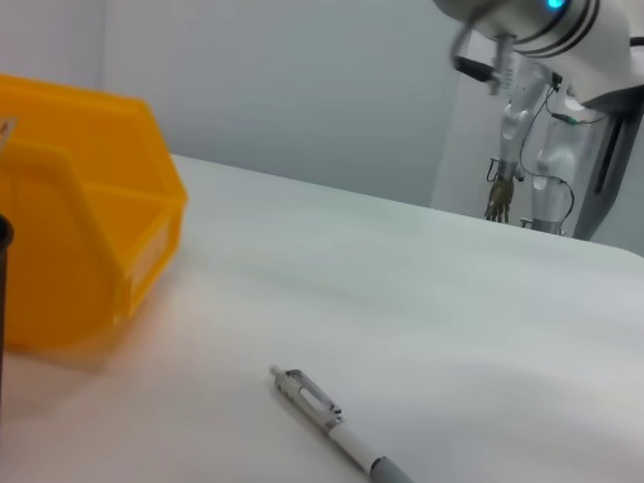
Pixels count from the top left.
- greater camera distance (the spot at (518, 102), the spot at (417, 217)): the spot at (518, 102)
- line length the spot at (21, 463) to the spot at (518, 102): 227.2 cm
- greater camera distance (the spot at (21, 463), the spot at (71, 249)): the spot at (71, 249)
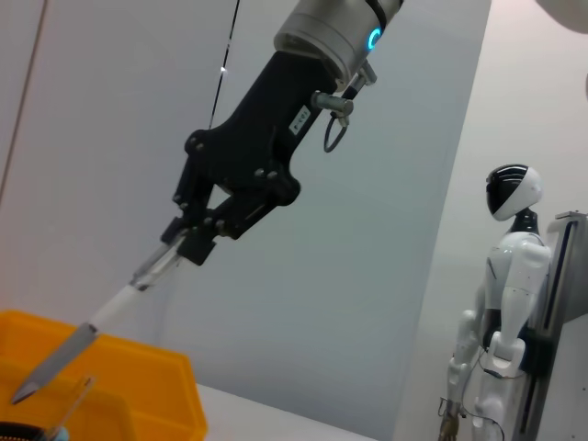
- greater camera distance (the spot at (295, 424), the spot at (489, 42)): the spot at (489, 42)
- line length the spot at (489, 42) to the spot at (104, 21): 258.9 cm
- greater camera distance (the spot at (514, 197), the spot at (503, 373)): the spot at (514, 197)
